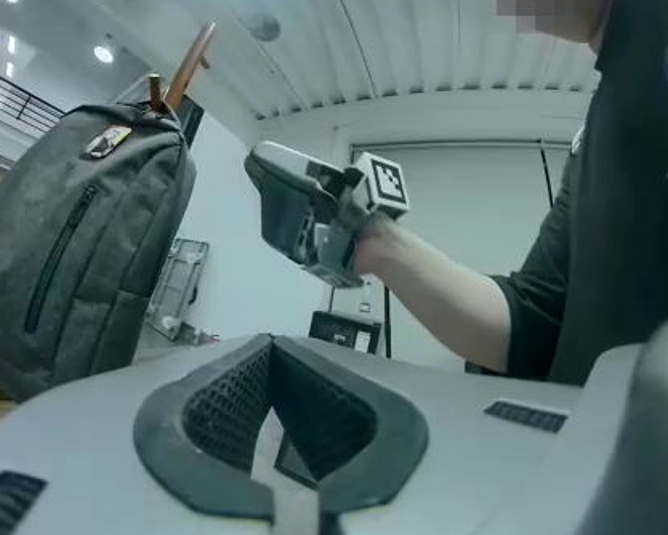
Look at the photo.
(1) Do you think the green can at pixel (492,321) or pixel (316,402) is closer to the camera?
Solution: not in view
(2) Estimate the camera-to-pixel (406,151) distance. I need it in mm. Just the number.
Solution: 2132
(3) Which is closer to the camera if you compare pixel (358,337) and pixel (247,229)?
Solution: pixel (358,337)
